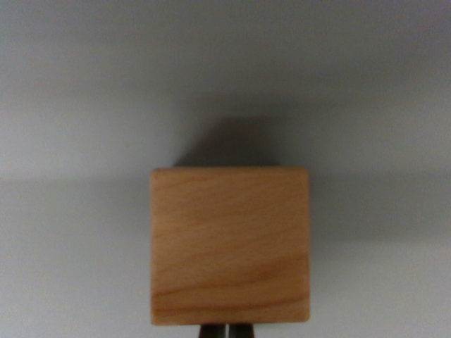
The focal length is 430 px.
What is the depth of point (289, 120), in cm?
15.6
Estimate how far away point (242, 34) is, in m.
0.15
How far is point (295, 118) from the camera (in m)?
0.16
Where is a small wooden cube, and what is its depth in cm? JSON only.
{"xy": [229, 246], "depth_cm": 11.7}
